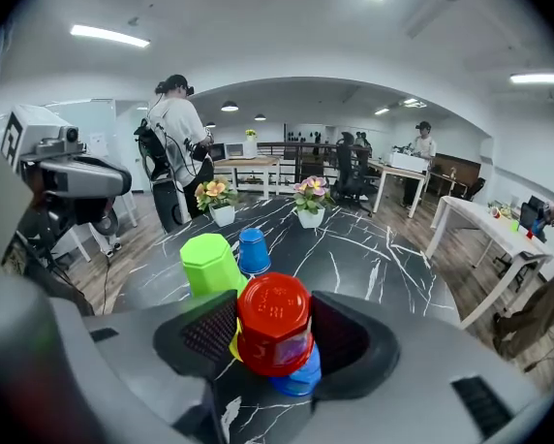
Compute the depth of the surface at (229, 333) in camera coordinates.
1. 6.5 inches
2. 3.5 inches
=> 2
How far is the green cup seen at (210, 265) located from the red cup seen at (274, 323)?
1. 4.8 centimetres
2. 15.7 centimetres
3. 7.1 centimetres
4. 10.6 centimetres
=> 3
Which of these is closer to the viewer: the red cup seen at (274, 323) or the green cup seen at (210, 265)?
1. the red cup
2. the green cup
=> 1
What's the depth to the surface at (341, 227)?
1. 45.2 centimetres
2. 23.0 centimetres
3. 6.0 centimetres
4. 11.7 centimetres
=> 1
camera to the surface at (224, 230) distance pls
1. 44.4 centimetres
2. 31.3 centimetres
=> 1
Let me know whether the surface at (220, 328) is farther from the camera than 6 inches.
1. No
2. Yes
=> 1
